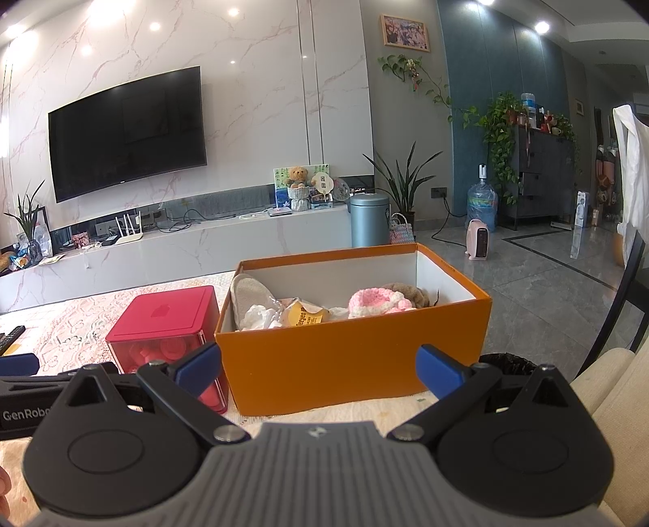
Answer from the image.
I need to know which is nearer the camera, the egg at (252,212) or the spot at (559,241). No egg in this image
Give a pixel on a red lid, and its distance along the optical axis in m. (166,328), 0.28 meters
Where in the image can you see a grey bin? (369,219)
